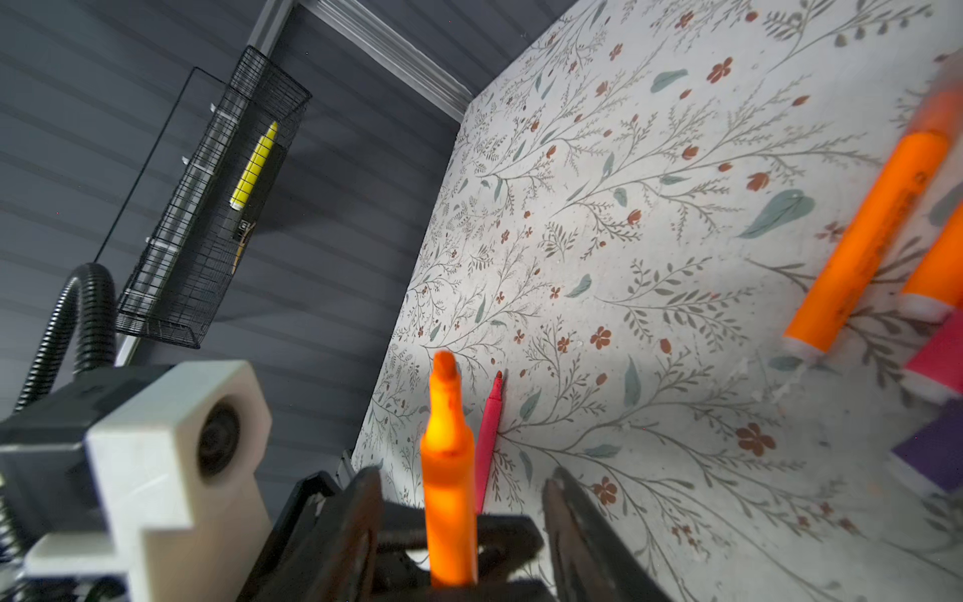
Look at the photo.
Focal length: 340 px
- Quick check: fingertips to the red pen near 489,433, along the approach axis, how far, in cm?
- approx. 16.0 cm
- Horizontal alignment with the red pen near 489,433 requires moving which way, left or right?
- right
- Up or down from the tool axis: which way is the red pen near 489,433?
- down
